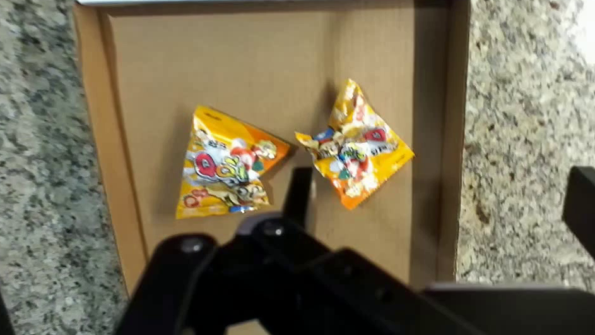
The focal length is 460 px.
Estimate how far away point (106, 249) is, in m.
0.473
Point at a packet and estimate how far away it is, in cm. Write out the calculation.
Position in the image: (358, 151)
Edges: (329, 119), (382, 183)
Size in the image = sqrt((382 - 329)^2 + (183 - 119)^2) = 83 px
Actual size ≈ 8.5 cm
Distance from the camera = focal length * actual size / size in the image = 460 * 8.5 / 83 = 47.1 cm
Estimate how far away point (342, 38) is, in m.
0.434
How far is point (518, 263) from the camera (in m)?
0.553
